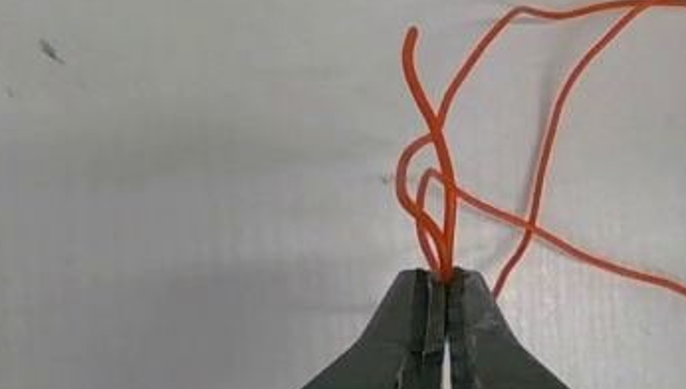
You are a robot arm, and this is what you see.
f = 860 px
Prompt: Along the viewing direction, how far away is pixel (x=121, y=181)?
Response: 9.1 in

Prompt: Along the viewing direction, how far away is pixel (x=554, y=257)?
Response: 9.2 in

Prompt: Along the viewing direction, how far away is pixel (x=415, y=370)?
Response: 3.9 in

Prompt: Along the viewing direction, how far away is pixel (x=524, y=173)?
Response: 9.3 in

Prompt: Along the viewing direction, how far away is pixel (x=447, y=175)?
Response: 9.2 in

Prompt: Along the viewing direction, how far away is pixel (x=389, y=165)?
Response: 9.2 in

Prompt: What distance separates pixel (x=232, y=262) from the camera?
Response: 9.1 in

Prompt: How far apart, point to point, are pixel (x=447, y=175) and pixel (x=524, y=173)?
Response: 0.9 in

